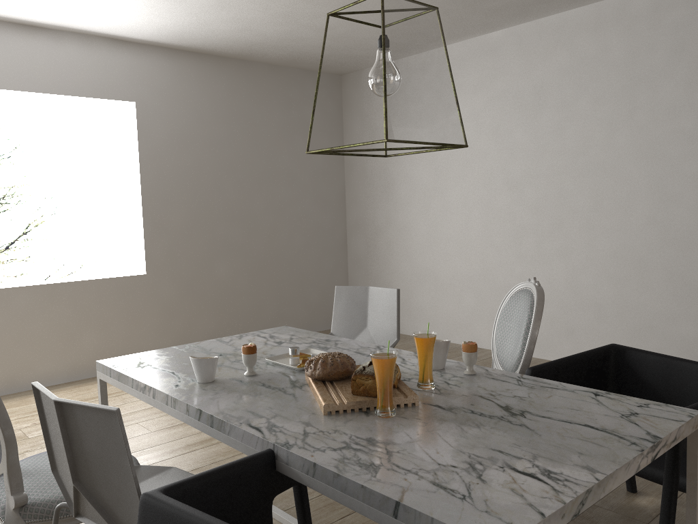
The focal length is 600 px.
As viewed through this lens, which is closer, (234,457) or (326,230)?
(234,457)

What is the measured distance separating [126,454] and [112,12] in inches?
131

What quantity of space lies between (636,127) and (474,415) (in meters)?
2.90

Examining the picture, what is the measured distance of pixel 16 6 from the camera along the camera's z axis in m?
3.57

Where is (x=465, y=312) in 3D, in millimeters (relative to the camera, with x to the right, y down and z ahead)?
(933, 400, 4824)

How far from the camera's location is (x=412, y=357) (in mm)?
2149

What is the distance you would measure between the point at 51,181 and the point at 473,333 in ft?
11.1

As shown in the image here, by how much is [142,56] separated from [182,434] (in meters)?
2.82

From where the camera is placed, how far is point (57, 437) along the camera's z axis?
54.4 inches

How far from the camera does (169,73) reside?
4564 mm

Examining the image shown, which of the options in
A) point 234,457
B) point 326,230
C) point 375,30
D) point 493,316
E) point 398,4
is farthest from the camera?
point 326,230

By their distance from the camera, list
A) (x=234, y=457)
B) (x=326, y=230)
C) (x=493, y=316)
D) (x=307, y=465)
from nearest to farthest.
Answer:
(x=307, y=465)
(x=234, y=457)
(x=493, y=316)
(x=326, y=230)

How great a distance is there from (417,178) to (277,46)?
1.54 metres

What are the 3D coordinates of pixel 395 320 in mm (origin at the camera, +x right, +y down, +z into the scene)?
(217, 271, 2813)

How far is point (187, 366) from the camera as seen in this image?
2131mm

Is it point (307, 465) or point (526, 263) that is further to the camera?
point (526, 263)

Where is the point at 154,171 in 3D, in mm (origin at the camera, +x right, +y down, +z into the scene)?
(-1454, -675, 4517)

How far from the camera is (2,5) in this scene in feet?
11.6

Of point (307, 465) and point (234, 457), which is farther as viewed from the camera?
point (234, 457)

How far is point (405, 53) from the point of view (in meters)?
1.47

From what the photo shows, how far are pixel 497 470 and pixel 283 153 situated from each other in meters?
4.38

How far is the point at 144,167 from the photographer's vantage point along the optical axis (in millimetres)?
4467

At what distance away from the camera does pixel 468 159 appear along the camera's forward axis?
4.68m
